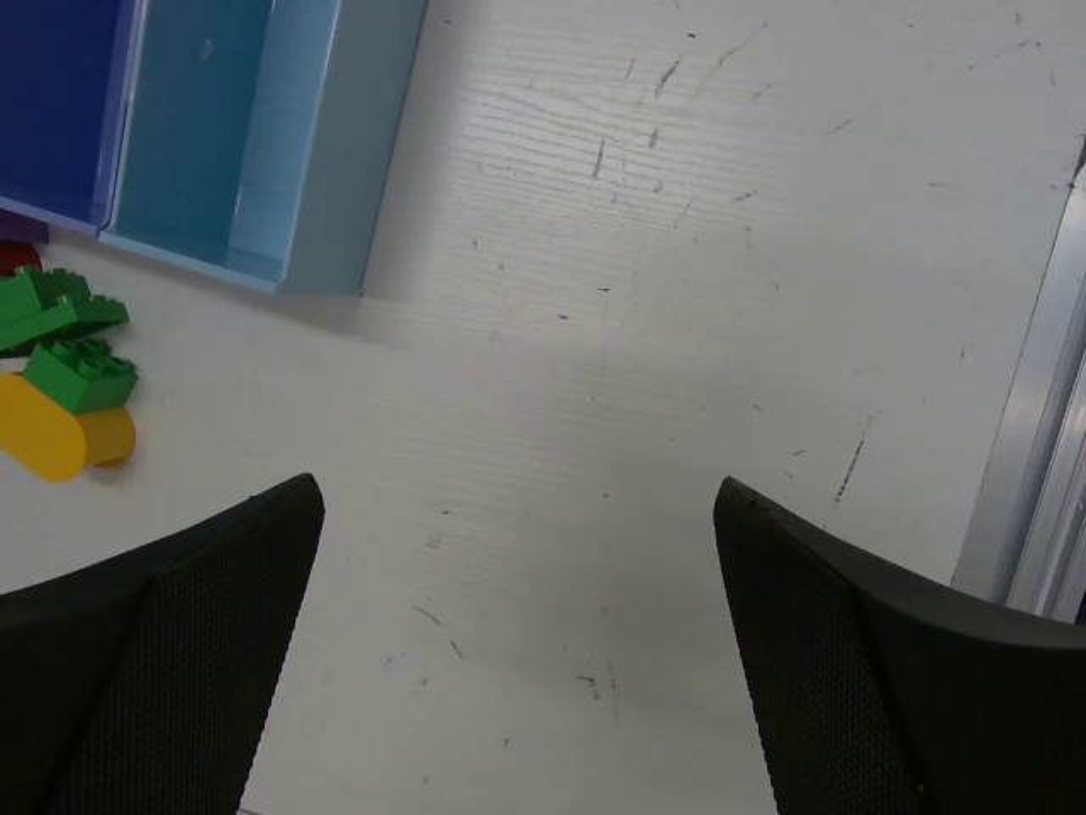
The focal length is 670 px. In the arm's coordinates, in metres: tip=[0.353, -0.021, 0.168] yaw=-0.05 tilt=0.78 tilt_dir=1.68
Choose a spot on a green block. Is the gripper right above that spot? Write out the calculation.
Green block: at (77, 372)
Where the gripper would land: (583, 411)
Error right in the image: about -0.235 m
Error up in the image: about 0.015 m
Image right, in the arm's axes = (cos(yaw), sin(yaw)) = (cos(-0.05), sin(-0.05)) = (0.999, -0.050)
Image up, in the arm's axes = (-sin(yaw), cos(yaw)) = (0.050, 0.999)
Move = error right * image right + error up * image up = -0.235 * (0.999, -0.050) + 0.015 * (0.050, 0.999) = (-0.234, 0.027) m
Goal = tip + move = (0.353, -0.021) + (-0.234, 0.027) = (0.119, 0.006) m
Distance to move = sqrt((-0.234)^2 + 0.027^2) = 0.236 m
Lined up (within 0.02 m)? 0.236 >= 0.02, so no
